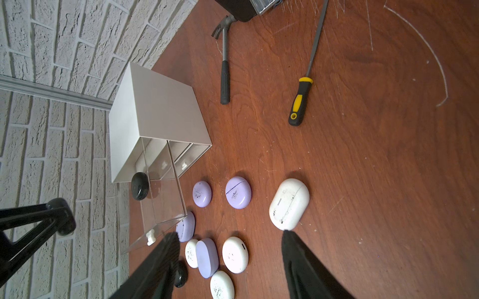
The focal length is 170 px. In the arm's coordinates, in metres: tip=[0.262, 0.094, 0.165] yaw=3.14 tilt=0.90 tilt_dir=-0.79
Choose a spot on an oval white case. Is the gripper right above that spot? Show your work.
Oval white case: at (290, 201)
Going straight down, the gripper lands at: (315, 202)
Gap right in the image ≈ -0.024 m
Gap up in the image ≈ 0.001 m
Image right, in the arm's axes = (cos(yaw), sin(yaw)) = (cos(3.14), sin(3.14)) = (-1.000, 0.002)
Image up, in the arm's axes = (-sin(yaw), cos(yaw)) = (-0.002, -1.000)
Move = gap right × image right + gap up × image up = -0.024 × (-1.000, 0.002) + 0.001 × (-0.002, -1.000) = (0.024, -0.001) m
Goal = tip + move = (0.262, 0.094) + (0.024, -0.001) = (0.286, 0.093) m
Distance to move = √(0.024² + (-0.001)²) = 0.024 m
Lined up (within 0.02 m)? 0.024 ≥ 0.02, so no
